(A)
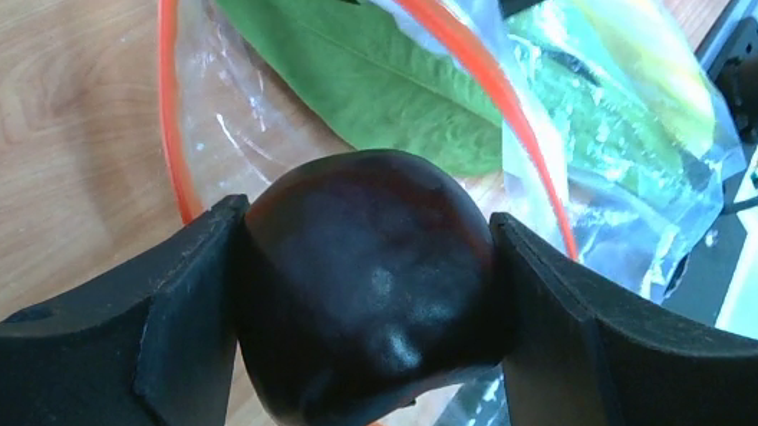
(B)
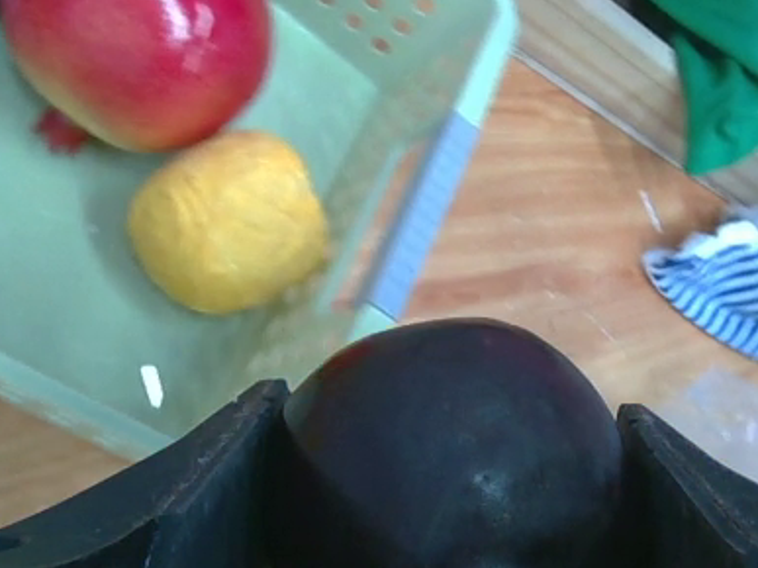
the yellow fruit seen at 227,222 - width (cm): 5.9
